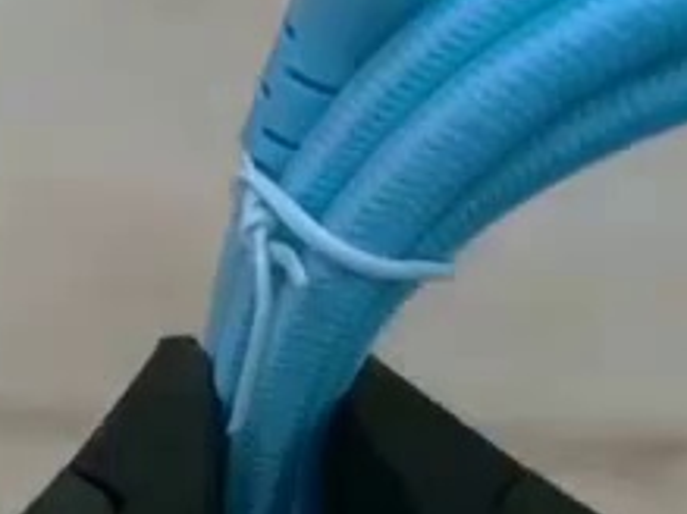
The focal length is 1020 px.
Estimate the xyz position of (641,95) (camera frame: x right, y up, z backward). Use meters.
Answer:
(0.022, 0.012, -0.082)

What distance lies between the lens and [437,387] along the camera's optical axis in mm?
246

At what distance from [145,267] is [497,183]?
0.154 m

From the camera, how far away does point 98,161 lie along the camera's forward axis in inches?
8.88

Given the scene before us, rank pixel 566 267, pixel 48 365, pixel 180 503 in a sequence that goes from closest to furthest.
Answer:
1. pixel 180 503
2. pixel 48 365
3. pixel 566 267

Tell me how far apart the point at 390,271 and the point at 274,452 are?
20mm

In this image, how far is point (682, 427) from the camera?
0.266 metres

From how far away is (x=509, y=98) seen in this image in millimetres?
80

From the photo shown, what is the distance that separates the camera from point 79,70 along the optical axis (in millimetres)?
227

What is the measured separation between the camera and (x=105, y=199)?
0.225 metres

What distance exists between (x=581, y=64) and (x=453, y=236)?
0.017 m

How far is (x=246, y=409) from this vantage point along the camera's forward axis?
9.0 centimetres

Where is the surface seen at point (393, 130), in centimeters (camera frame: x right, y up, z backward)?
(0.4, 1.0, -8.3)

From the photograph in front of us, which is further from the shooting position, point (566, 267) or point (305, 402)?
point (566, 267)

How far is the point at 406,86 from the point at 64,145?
0.514ft

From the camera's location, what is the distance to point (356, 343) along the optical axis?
88 mm

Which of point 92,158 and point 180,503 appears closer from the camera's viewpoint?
point 180,503

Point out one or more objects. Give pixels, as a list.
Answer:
- white tie [327, 236]
